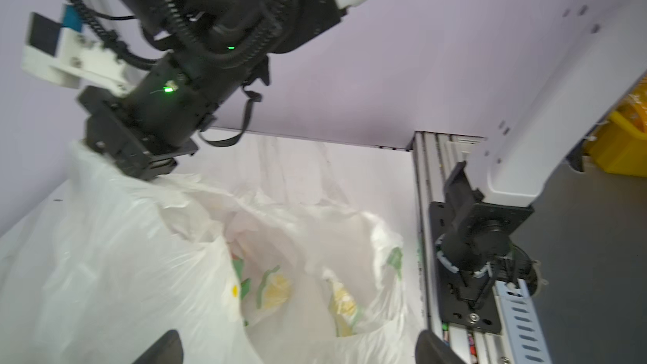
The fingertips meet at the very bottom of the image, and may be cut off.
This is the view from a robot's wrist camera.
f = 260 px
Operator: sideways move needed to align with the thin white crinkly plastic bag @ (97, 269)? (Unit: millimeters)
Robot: 135 left
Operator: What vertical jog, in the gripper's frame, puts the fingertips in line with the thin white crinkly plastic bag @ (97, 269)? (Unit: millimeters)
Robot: 32 down
